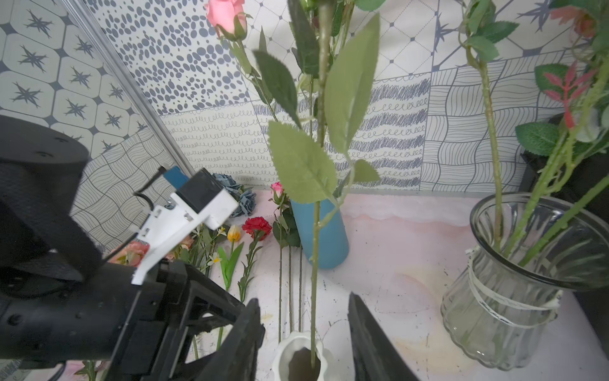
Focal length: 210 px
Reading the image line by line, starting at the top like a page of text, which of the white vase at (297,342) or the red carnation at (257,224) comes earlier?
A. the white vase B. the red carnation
B
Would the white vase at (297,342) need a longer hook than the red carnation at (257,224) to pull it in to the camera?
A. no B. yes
A
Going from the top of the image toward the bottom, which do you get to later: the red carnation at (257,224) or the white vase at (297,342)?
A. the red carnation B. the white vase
B
